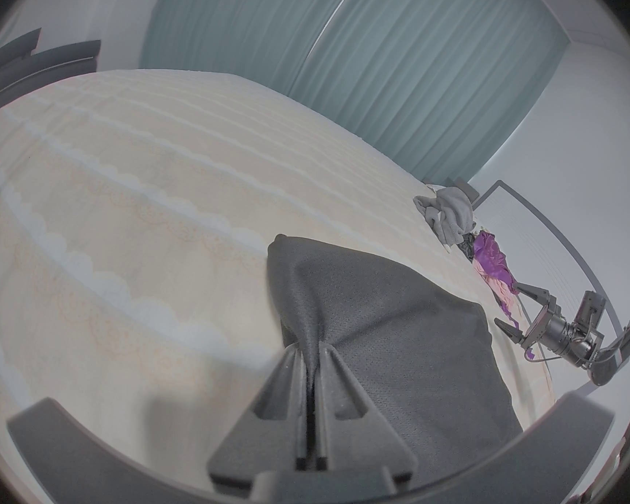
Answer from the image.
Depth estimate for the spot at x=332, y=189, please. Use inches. 10.5
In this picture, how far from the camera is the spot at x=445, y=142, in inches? 48.8
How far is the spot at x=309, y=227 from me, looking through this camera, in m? 0.183
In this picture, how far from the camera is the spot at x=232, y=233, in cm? 13.1
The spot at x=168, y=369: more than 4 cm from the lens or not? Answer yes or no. yes
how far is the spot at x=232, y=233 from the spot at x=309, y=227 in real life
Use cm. 7.6
